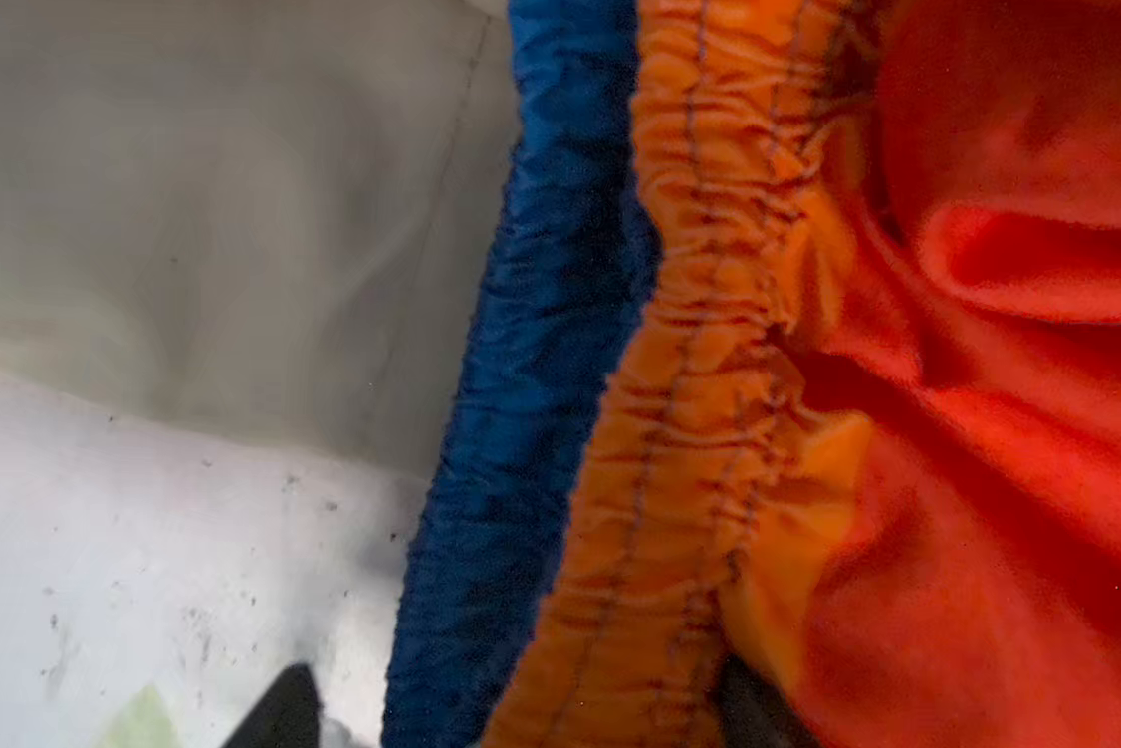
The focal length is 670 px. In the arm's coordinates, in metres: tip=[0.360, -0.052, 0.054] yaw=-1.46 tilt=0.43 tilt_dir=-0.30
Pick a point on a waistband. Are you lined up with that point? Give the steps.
Waistband: at (718, 188)
Going straight down, the gripper lands at: (505, 686)
Error right in the picture ≈ 0.026 m
Error up in the picture ≈ 0.064 m
Picture right, in the arm's axes = (cos(yaw), sin(yaw)) = (cos(-1.46), sin(-1.46)) = (0.111, -0.994)
Picture up, in the arm's axes = (-sin(yaw), cos(yaw)) = (0.994, 0.111)
Move = error right × picture right + error up × picture up = 0.026 × (0.111, -0.994) + 0.064 × (0.994, 0.111) = (0.067, -0.019) m
New position = tip + move = (0.360, -0.052) + (0.067, -0.019) = (0.427, -0.071) m
Distance to move = √(0.067² + (-0.019)²) = 0.070 m
Lined up (within 0.02 m)? 0.070 ≥ 0.02, so no
